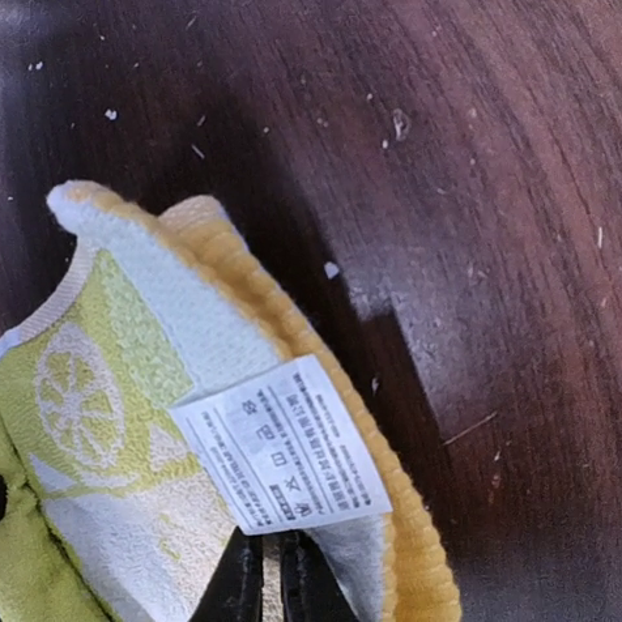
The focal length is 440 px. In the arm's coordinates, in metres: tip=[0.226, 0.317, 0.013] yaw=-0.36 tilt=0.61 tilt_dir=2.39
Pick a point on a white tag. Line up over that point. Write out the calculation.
White tag: at (276, 439)
Spot straight below the gripper: (273, 542)
Error right in the picture ≈ 0.007 m
Error up in the picture ≈ 0.035 m
Picture right, in the arm's axes = (cos(yaw), sin(yaw)) = (cos(-0.36), sin(-0.36)) = (0.936, -0.352)
Picture up, in the arm's axes = (-sin(yaw), cos(yaw)) = (0.352, 0.936)
Move = error right × picture right + error up × picture up = 0.007 × (0.936, -0.352) + 0.035 × (0.352, 0.936) = (0.019, 0.030) m
Target = tip + move = (0.226, 0.317) + (0.019, 0.030) = (0.245, 0.347) m
Distance to move = √(0.019² + 0.030²) = 0.036 m
Lined up already (within 0.02 m)? 0.036 ≥ 0.02, so no
